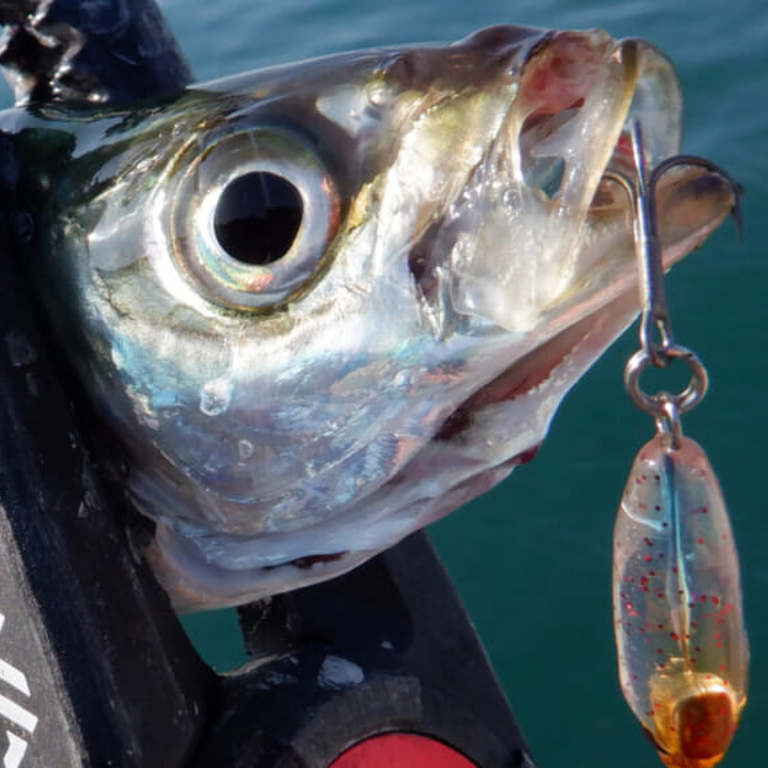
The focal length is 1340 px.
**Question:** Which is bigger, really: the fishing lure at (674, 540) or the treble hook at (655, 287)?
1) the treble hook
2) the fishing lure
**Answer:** 2

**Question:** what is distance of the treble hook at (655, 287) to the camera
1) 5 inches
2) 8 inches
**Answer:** 1

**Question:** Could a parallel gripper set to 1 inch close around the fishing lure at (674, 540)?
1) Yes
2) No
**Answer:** 1

